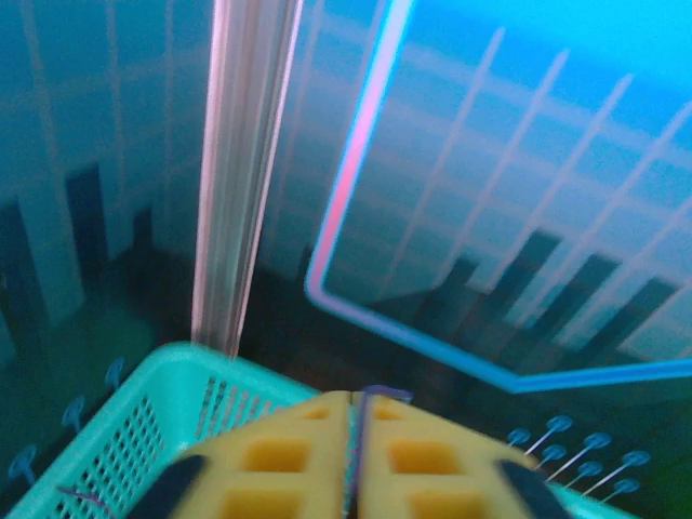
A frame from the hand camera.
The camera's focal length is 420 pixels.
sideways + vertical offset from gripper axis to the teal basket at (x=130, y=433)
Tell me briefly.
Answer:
Move the gripper 18cm to the left and 20cm down.
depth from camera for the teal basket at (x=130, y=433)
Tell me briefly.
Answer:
That's 33cm.
